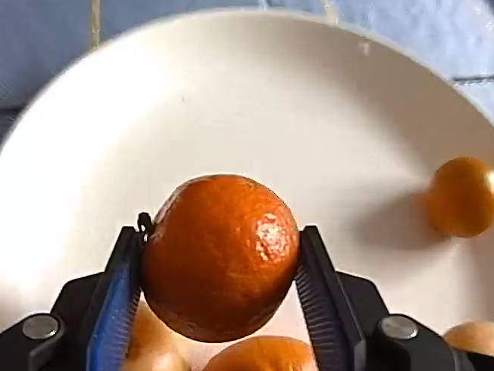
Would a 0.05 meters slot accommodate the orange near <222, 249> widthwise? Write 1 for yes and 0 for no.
1

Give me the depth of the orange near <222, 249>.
roughly 0.102 meters

